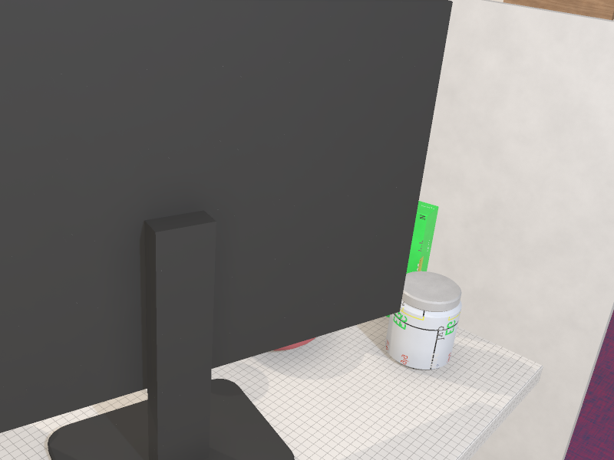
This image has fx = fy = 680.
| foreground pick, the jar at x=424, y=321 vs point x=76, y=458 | point x=76, y=458 |
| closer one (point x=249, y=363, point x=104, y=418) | point x=104, y=418 |
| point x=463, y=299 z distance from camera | 1311 mm |
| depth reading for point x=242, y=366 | 861 mm |
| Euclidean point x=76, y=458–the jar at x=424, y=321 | 428 mm |
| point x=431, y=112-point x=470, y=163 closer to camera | point x=431, y=112 |
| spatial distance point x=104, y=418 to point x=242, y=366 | 187 mm |
